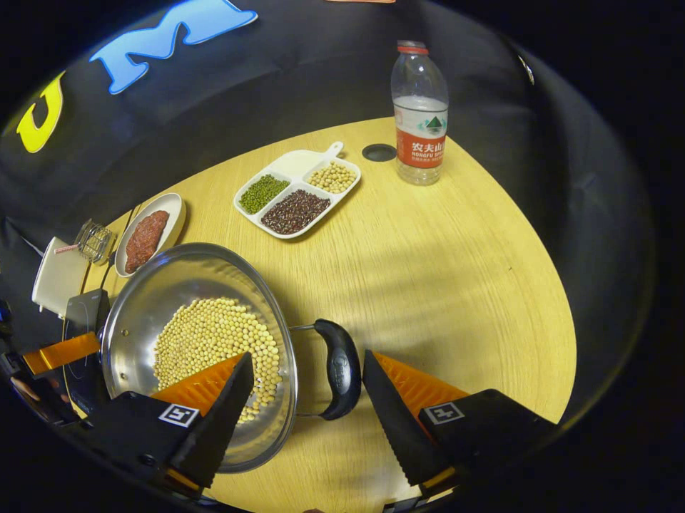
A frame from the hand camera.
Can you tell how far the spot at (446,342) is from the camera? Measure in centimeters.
17.8 cm

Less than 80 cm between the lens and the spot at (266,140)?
yes

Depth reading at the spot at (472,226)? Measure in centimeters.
23.8 cm

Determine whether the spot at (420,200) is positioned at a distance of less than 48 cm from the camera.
yes

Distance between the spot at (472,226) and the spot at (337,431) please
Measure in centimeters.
27.6 cm

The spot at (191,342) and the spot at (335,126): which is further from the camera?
the spot at (335,126)

